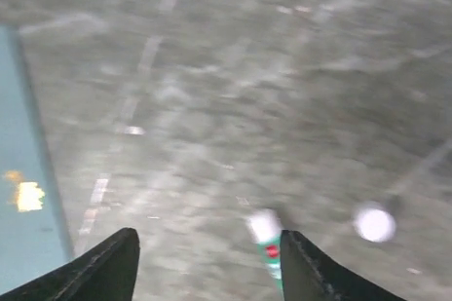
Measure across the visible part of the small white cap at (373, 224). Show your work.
True size ≈ 2.1 cm
Endpoints: (361, 237), (387, 211)
Apparent size = √((387 - 361)² + (237 - 211)²) = 37 px
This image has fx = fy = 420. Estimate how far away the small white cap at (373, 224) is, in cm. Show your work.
Distance from the camera = focal length · true size / apparent size = 420 · 2.1 / 37 = 23.8 cm
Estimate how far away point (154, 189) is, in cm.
29.1
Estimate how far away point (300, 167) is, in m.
0.268
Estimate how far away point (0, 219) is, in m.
0.318
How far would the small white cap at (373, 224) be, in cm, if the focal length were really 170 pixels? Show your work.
Distance from the camera = focal length · true size / apparent size = 170 · 2.1 / 37 = 9.6 cm
